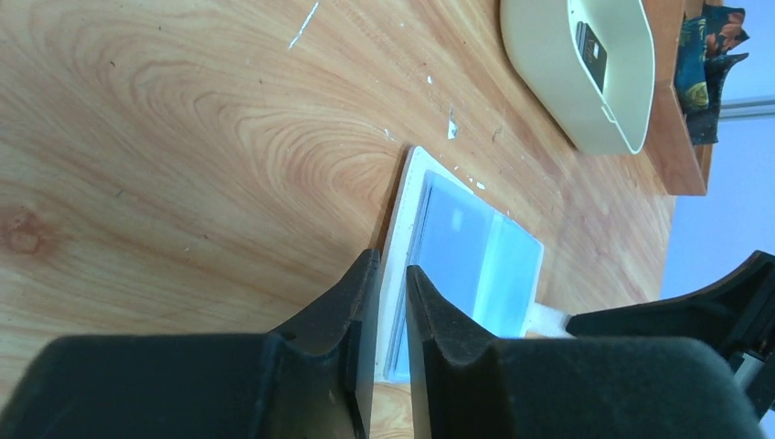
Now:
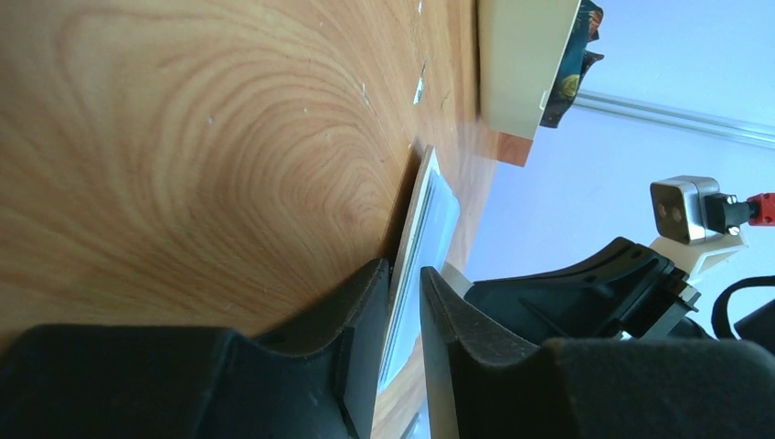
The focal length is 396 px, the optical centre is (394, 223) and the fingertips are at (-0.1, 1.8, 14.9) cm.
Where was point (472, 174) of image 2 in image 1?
[602, 203]
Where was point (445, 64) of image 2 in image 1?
[483, 109]
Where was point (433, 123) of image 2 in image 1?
[486, 152]
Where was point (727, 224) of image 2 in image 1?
out of view
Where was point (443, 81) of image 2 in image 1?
[486, 121]
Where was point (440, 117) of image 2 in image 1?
[497, 147]
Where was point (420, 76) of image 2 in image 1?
[450, 120]
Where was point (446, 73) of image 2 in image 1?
[488, 115]
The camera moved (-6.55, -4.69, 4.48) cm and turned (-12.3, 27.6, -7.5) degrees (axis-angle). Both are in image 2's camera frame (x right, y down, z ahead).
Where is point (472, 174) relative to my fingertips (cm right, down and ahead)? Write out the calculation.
In image 1: (602, 203)
Lens distortion: small
With the camera's turn undone = (602, 203) rotated by (12.3, -27.6, 7.5) degrees = (403, 135)
Parallax in x = 403 - 472 = -69 px
Pixels from centre = 403 - 394 = 9 px
Depth = (focal length × move right - pixels from centre × move ahead) / parallax = (396 × (-6.55) - 9 × 4.48) / (-69) = (-2593.8 - 40.32) / (-69) = -2634.12 / (-69) = 38.2 cm
Right of the camera = (x - centre x) × depth / focal length = (472 - 394) × 38.2 / 396 = 7.5 cm
Down from the camera = (y - centre y) × depth / focal length = (174 - 223) × 38.2 / 396 = -4.7 cm
From the fingertips = (right, down, depth) - fingertips = (7.5, -4.7, 38.2) - (-0.1, 1.8, 14.9) = (7.6, -6.5, 23.3) cm
Would closing now pinch that exact spot? no
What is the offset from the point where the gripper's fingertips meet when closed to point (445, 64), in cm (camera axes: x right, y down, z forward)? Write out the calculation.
In image 1: (483, 109)
Lens distortion: small
With the camera's turn undone = (483, 109) rotated by (12.3, -27.6, 7.5) degrees = (309, 9)
Parallax in x = 309 - 445 = -136 px
Pixels from centre = 309 - 394 = -85 px
Depth = (focal length × move right - pixels from centre × move ahead) / parallax = (396 × (-6.55) - (-85) × 4.48) / (-136) = (-2593.8 - (-380.8)) / (-136) = -2213 / (-136) = 16.3 cm
Right of the camera = (x - centre x) × depth / focal length = (445 - 394) × 16.3 / 396 = 2.1 cm
Down from the camera = (y - centre y) × depth / focal length = (64 - 223) × 16.3 / 396 = -6.5 cm
From the fingertips = (right, down, depth) - fingertips = (2.1, -6.5, 16.3) - (-0.1, 1.8, 14.9) = (2.2, -8.3, 1.4) cm
Would closing now pinch that exact spot? no
